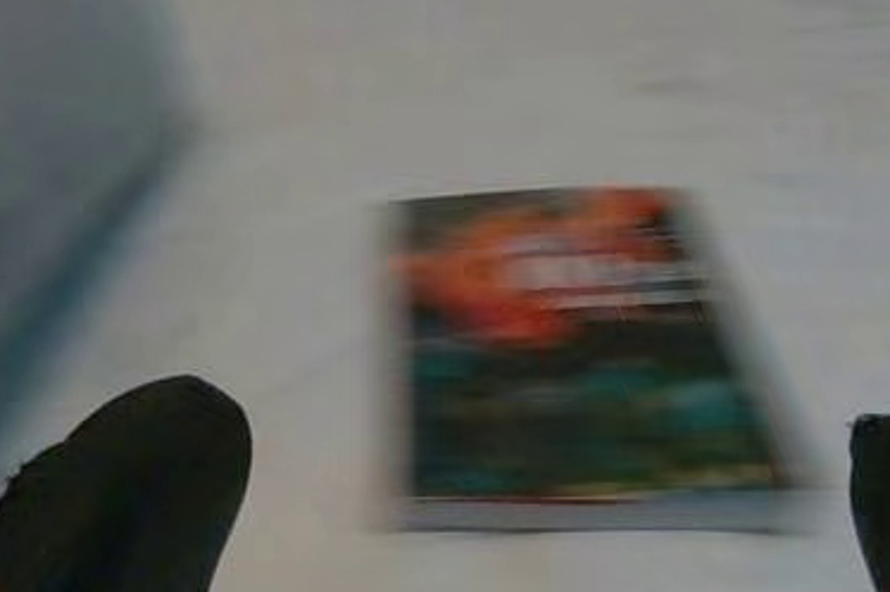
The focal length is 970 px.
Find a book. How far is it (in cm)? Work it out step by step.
Position in the image: (584, 386)
Edge pixels: (401, 367), (753, 356)
Size in pixels = √((753 - 401)² + (367 - 356)²) = 352 px
Real size ≈ 14.0 cm
Distance = focal length × real size / size in pixels = 970 × 14.0 / 352 = 38.6 cm
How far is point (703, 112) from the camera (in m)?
0.614
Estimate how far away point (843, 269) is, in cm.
47.1
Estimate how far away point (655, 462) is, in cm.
33.5
